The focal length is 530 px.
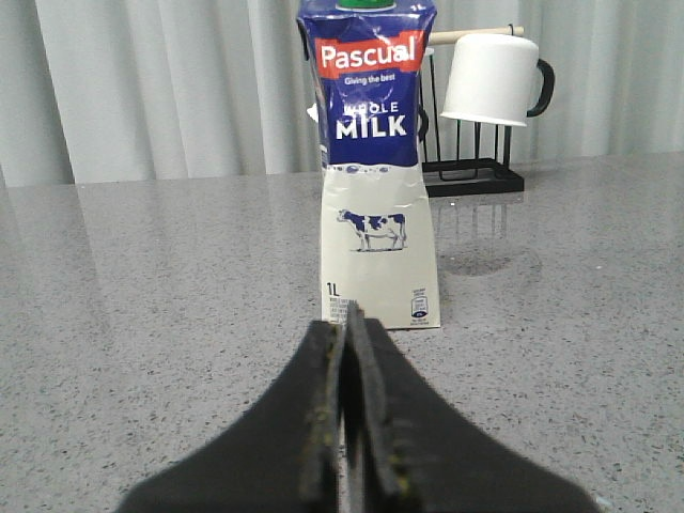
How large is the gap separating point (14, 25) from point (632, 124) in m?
0.870

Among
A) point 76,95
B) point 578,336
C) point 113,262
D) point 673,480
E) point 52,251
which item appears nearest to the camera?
point 673,480

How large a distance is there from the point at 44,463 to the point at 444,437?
0.798 ft

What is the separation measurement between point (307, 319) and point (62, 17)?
0.607m

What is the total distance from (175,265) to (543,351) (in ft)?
1.006

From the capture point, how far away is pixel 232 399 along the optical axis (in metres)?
0.278

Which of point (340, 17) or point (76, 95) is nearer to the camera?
point (340, 17)

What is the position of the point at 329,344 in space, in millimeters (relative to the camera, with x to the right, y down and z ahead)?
(-2, 21, 100)

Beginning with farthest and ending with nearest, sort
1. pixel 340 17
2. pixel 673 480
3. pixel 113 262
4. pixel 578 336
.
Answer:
pixel 113 262
pixel 578 336
pixel 340 17
pixel 673 480

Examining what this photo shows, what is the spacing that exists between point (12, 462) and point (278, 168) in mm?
586

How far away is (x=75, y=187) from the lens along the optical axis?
0.767m

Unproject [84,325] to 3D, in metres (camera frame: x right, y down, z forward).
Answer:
(-0.178, 0.062, 0.368)

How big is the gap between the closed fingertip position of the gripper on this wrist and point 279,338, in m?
0.223

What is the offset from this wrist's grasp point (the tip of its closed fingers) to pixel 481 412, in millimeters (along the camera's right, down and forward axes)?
(68, 53, 142)

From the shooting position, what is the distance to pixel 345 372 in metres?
0.105

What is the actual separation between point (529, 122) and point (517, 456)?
76.5cm

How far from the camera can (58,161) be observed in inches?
31.24

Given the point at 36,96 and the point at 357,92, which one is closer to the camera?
the point at 357,92

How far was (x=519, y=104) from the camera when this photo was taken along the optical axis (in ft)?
1.834

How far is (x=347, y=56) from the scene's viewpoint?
0.273m

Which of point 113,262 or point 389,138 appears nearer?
point 389,138

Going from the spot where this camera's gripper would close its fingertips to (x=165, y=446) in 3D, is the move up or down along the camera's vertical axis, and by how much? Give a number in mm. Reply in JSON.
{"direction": "down", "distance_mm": 66}

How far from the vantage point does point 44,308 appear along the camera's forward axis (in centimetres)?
39.7

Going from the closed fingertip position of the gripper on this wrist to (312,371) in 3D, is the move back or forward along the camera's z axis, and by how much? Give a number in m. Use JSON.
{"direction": "back", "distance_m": 0.028}

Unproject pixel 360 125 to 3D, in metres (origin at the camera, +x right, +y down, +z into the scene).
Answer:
(0.009, -0.058, 0.277)

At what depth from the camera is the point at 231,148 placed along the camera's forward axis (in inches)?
30.94

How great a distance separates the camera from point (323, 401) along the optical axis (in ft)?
0.257
